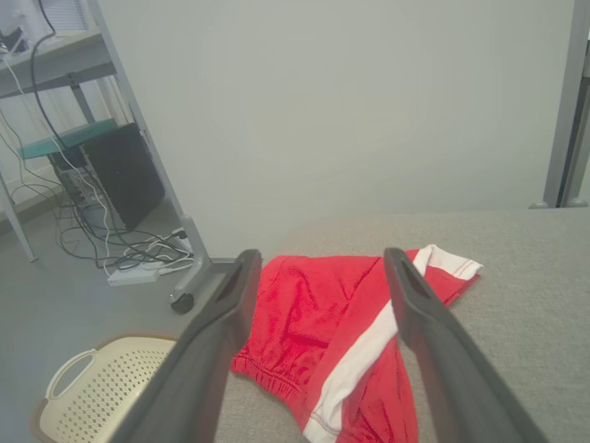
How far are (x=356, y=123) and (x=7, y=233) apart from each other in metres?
1.735

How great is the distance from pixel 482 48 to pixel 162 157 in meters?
0.808

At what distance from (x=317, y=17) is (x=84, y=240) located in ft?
4.948

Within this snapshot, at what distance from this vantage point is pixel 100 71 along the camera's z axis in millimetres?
868

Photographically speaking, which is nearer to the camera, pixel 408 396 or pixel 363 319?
pixel 408 396

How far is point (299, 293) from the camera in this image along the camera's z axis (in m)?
0.280

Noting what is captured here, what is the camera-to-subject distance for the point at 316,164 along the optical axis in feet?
2.456

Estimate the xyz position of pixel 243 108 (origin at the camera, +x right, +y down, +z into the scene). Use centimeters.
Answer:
(-11.6, -26.2, 74.6)

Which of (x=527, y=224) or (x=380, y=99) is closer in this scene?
(x=527, y=224)

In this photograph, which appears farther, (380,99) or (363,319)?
(380,99)

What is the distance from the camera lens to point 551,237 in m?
0.312

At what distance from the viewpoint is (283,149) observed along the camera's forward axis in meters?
0.760

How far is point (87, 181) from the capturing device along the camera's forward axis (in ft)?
4.718

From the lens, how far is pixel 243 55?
687 millimetres

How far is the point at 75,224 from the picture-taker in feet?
5.416

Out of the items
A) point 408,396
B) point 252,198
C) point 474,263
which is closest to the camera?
point 408,396

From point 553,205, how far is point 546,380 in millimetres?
582

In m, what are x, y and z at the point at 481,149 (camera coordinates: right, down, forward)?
(0.381, -0.150, 0.599)

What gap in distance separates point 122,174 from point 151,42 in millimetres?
952

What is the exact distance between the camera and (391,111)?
0.631 m

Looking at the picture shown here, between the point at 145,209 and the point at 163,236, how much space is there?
33.9cm

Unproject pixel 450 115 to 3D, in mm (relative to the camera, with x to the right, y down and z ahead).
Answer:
(310, -212, 593)

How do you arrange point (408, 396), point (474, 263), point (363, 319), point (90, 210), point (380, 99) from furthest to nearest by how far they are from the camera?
point (90, 210)
point (380, 99)
point (474, 263)
point (363, 319)
point (408, 396)
